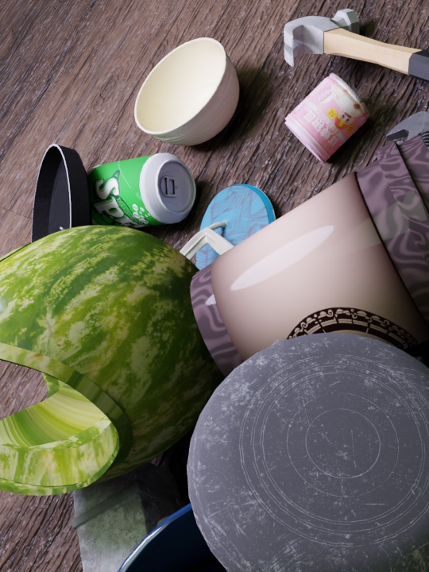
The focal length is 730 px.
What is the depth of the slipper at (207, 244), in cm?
80.6
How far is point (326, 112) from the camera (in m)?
0.788
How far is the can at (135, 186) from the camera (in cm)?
93.5
